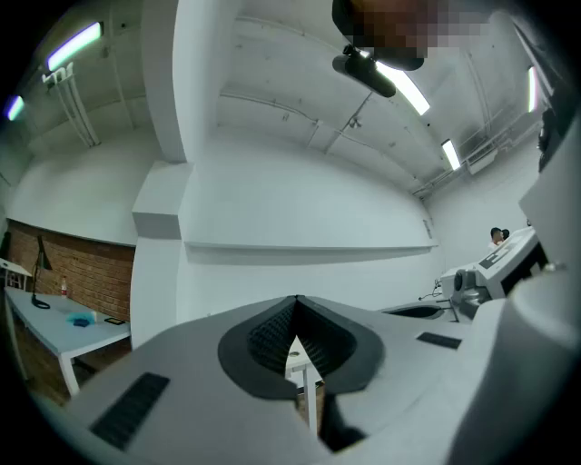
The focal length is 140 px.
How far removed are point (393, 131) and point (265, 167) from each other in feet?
6.529

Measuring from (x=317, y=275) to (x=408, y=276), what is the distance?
1844mm

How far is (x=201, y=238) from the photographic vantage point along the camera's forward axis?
92.4 centimetres

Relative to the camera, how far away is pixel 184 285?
0.848 metres

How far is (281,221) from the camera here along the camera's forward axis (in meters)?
1.223

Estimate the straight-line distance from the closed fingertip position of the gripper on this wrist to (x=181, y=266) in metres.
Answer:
1.088

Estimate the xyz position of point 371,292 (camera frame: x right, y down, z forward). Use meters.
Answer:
(0.979, 0.756, 1.479)

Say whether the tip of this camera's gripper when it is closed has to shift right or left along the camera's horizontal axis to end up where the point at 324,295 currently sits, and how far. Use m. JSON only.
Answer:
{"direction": "right", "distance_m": 0.309}

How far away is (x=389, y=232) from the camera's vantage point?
71.02 inches

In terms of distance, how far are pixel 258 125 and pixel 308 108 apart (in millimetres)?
677

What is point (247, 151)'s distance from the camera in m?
1.417

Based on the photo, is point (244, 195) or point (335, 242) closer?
point (244, 195)

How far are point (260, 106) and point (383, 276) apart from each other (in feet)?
8.917

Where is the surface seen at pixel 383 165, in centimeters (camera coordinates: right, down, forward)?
(172.0, -125.5, 216.9)

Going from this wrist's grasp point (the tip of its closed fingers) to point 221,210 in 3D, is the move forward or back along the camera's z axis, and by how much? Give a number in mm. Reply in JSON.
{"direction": "forward", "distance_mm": 952}

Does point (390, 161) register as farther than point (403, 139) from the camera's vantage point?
Yes

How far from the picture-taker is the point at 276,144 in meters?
1.632

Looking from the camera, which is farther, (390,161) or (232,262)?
(390,161)

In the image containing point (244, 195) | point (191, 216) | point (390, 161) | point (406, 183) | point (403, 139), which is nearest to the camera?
point (191, 216)

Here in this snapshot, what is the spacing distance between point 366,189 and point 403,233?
39.88 inches

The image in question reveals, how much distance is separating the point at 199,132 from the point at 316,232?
1498mm

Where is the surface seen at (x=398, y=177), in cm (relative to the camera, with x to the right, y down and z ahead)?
(227.9, -117.8, 242.2)

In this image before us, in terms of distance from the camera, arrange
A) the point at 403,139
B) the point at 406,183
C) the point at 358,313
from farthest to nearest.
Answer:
the point at 406,183 > the point at 403,139 > the point at 358,313

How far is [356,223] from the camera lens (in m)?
1.571

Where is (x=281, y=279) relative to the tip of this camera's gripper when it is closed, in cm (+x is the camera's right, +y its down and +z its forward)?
(-10.4, 37.4, 108.5)

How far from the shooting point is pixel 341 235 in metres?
1.413

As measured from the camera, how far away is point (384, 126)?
1.465 metres
